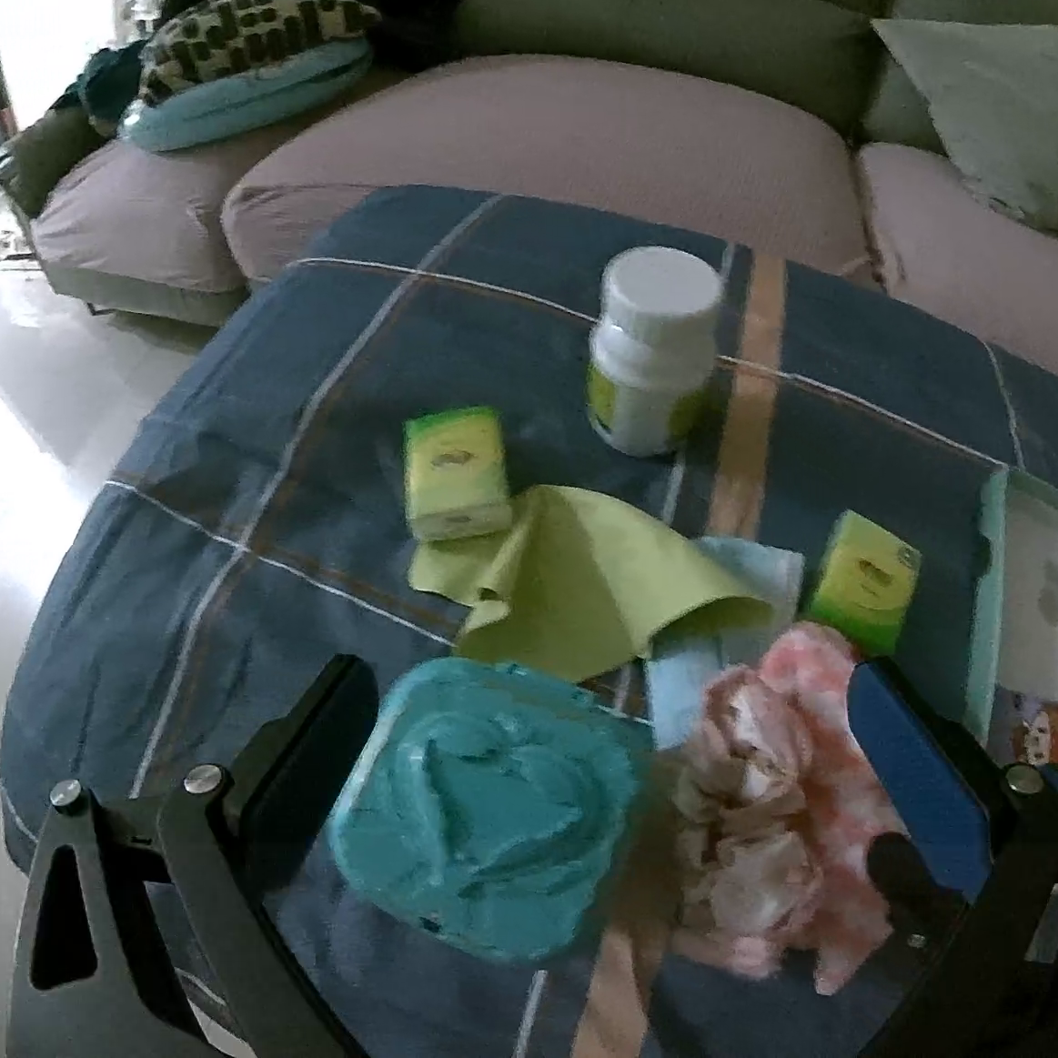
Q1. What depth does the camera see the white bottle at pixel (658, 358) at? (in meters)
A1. Close to 0.228 meters.

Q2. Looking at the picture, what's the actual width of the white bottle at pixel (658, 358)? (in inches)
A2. About 2.3 inches across.

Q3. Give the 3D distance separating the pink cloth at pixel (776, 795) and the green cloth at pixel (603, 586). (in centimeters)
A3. ~11.9 centimeters

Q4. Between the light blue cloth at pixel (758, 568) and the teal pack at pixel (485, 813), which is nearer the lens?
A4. The teal pack is closer.

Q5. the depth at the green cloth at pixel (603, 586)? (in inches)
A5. Around 9.4 inches.

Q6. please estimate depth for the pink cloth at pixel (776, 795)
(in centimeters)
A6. Close to 14.5 centimeters.

